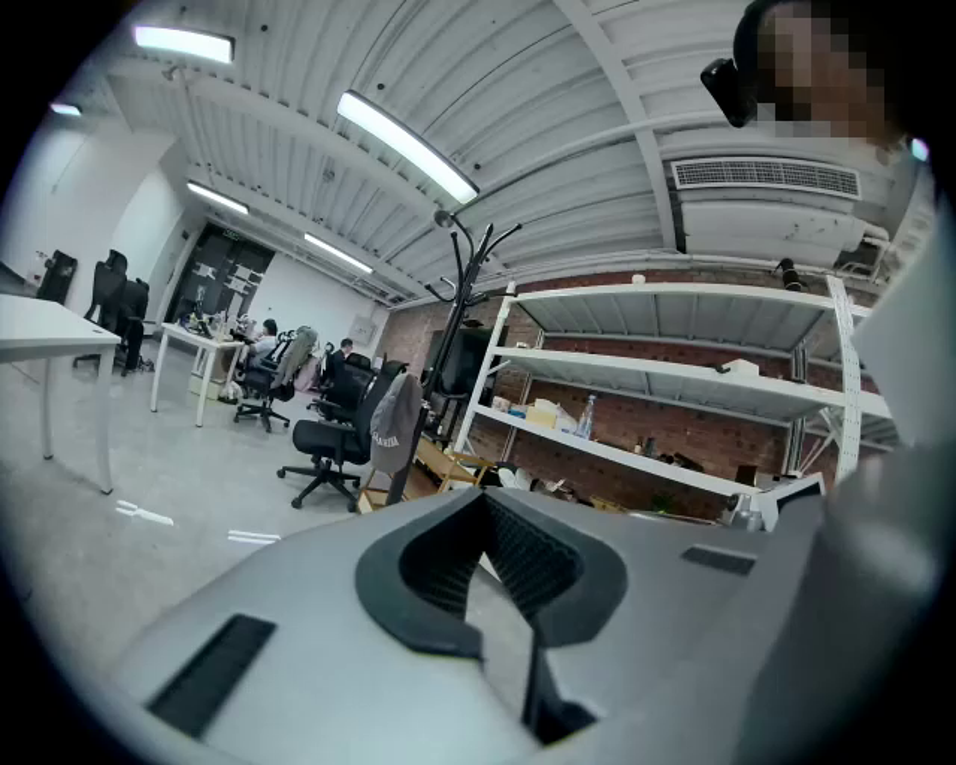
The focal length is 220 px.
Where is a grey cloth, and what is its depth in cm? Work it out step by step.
Location: (396, 413)
Edge pixels: (373, 418), (414, 426)
Size in pixels = √((414 - 373)² + (426 - 418)²) = 42 px
Actual size ≈ 11.4 cm
Depth = focal length · actual size / size in pixels = 220 · 11.4 / 42 = 59.7 cm
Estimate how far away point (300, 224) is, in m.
2.49
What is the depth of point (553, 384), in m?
1.84
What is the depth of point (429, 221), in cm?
203.4
